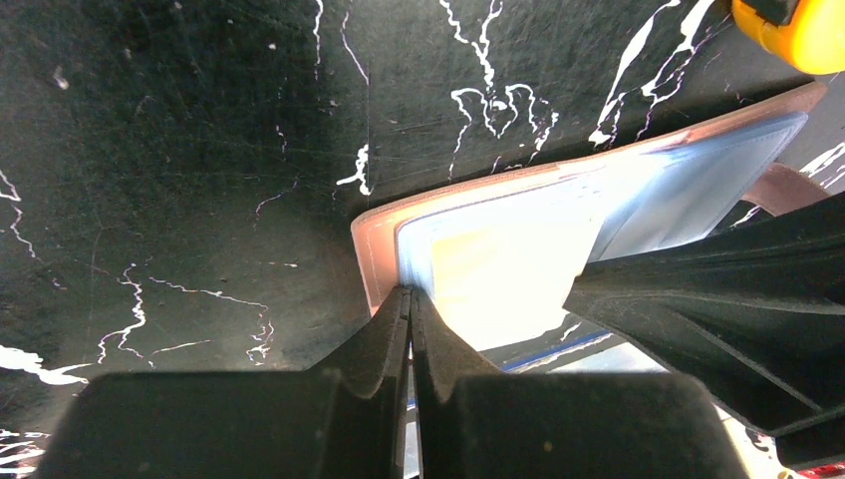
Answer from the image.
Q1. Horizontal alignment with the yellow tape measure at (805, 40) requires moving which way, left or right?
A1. Right.

